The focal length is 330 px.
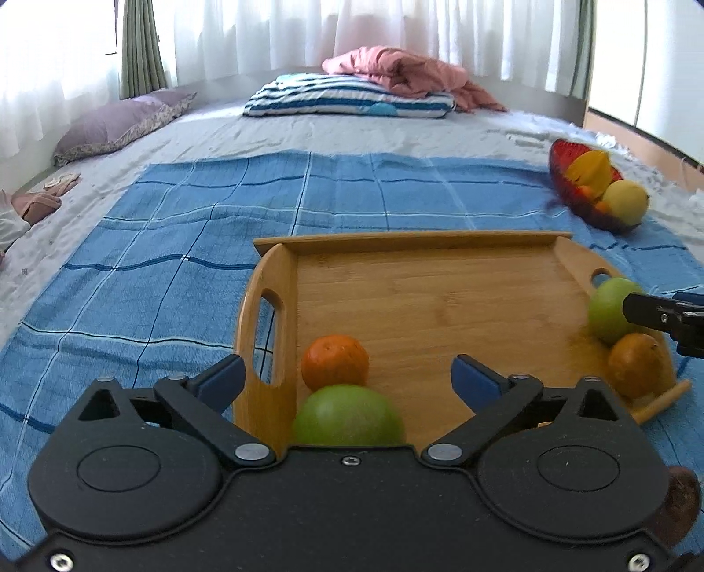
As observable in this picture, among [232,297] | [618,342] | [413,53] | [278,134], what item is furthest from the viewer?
[413,53]

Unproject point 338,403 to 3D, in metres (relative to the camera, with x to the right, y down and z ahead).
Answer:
(-0.006, 0.057, 0.141)

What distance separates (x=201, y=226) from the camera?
14.32 inches

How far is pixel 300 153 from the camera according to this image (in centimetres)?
53.2

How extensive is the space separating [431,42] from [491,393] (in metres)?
1.696

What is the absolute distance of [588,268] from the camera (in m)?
0.298

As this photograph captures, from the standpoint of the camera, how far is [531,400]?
7.6 cm

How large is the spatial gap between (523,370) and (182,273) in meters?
0.320

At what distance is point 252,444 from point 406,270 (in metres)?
0.264

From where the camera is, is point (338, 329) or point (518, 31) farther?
point (518, 31)

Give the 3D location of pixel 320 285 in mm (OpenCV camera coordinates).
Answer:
(-27, 7, 294)

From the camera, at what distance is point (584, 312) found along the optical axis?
0.264m

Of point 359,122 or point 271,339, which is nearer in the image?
point 271,339

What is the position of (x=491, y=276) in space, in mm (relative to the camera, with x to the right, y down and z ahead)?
(140, 0, 306)

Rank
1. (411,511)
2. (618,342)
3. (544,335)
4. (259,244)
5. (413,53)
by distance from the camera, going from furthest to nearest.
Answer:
(413,53)
(259,244)
(544,335)
(618,342)
(411,511)

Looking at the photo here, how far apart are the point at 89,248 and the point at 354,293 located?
36.3 centimetres

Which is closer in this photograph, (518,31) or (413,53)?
(413,53)

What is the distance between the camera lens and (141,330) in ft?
0.813

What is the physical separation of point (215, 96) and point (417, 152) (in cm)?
124.7

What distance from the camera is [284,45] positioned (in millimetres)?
1245

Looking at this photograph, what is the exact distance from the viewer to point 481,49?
1.251m

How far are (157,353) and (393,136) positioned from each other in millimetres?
707

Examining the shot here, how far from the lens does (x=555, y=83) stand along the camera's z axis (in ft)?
4.282
